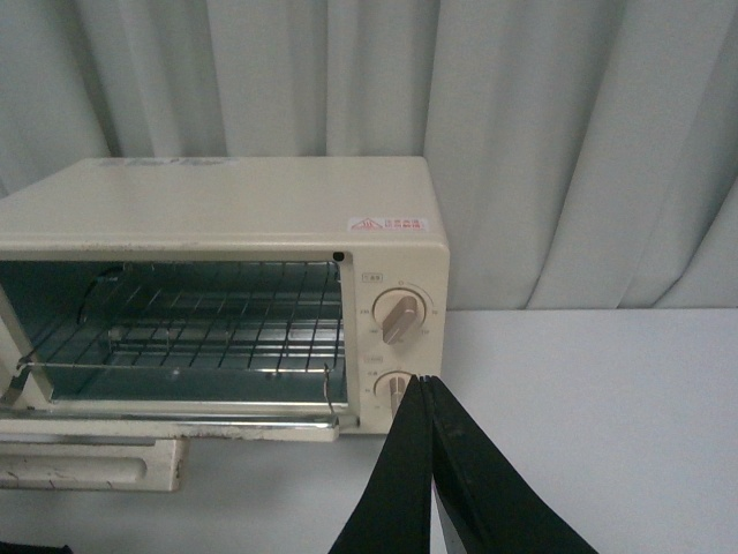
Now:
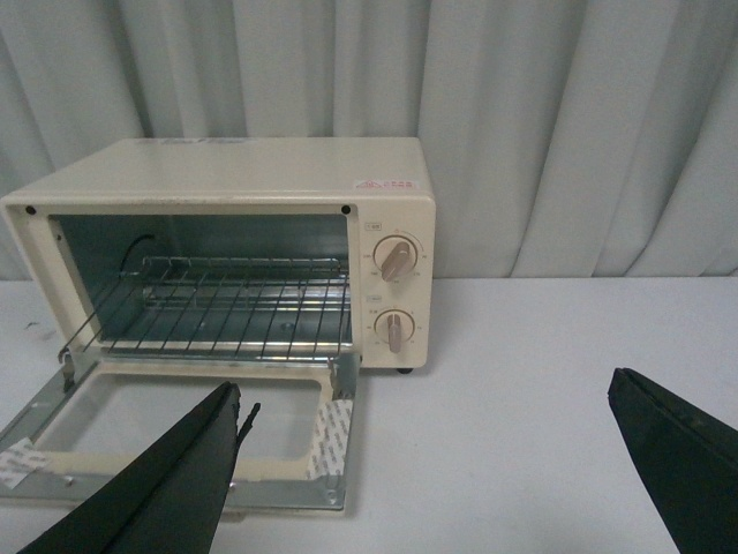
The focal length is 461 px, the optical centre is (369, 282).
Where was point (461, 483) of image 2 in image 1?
hidden
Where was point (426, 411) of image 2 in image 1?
hidden
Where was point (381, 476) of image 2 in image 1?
hidden
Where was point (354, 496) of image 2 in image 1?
hidden
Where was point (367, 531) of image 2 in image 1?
out of view
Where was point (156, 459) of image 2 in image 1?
on the gripper
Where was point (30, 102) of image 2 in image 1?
out of view
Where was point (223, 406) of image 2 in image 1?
on the gripper
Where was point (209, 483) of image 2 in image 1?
on the gripper
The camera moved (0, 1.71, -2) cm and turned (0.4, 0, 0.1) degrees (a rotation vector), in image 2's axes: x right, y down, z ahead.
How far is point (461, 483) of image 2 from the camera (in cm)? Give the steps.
In image 1: hidden, so can't triangulate
Depth ≈ 37.4 cm
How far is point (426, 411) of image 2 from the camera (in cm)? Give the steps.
In image 1: hidden, so can't triangulate
Depth ≈ 44.0 cm
